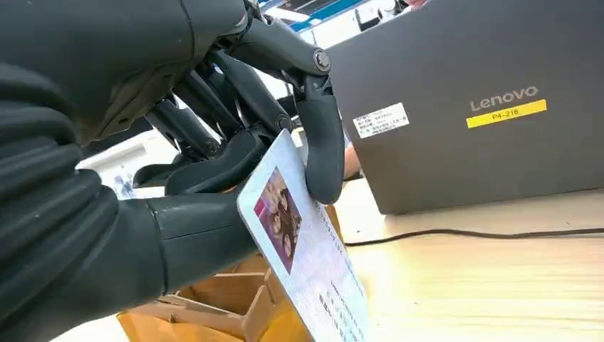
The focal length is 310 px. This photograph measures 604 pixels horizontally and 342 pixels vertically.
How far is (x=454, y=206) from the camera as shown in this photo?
0.386 metres

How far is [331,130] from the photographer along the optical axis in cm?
13.8

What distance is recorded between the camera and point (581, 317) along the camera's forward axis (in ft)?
0.650

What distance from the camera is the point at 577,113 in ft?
0.964

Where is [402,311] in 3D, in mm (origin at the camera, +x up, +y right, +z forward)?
(-118, 81, 259)

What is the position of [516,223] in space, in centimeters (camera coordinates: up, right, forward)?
(-5.3, 21.9, 31.6)

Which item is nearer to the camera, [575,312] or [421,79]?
[575,312]

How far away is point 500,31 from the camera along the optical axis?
28.4 centimetres

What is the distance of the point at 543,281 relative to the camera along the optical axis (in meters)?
0.236

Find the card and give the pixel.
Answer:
(305, 251)

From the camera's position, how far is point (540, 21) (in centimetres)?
27.1

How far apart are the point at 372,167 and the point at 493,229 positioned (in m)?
0.153

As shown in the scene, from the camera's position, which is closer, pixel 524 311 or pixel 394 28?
pixel 524 311

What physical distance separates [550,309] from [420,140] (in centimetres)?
20.4

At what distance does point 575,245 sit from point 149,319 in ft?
1.280

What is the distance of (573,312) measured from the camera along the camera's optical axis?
0.203m

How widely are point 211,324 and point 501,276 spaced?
24.1 centimetres

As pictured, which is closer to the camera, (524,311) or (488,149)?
(524,311)
